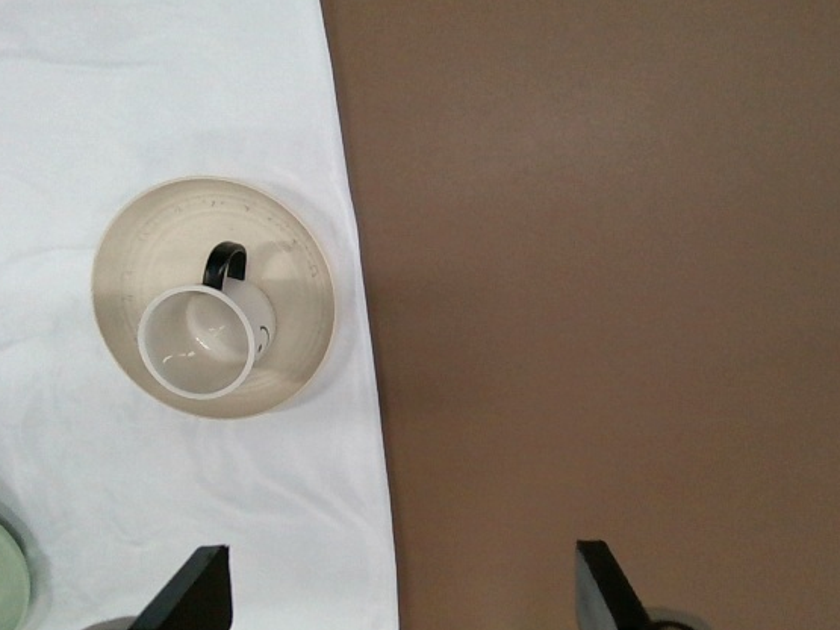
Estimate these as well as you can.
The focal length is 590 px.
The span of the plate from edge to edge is 9 inches.
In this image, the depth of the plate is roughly 22 inches.
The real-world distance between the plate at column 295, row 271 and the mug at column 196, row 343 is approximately 5 inches.
